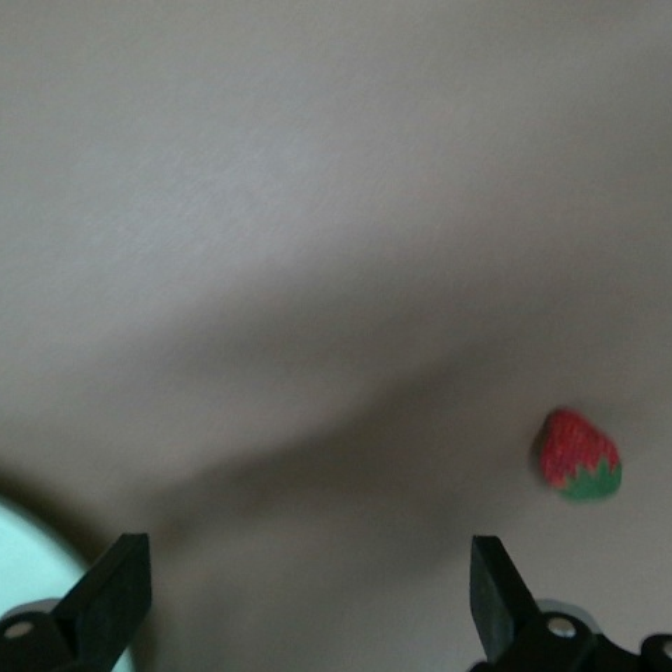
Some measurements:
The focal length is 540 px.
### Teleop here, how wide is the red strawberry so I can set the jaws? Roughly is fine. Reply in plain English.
The estimated width of the red strawberry is 30 mm.

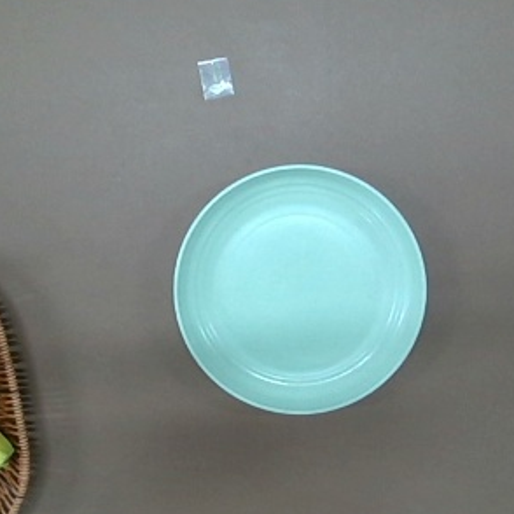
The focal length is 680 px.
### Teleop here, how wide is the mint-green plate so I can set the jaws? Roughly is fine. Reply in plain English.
The estimated width of the mint-green plate is 195 mm.

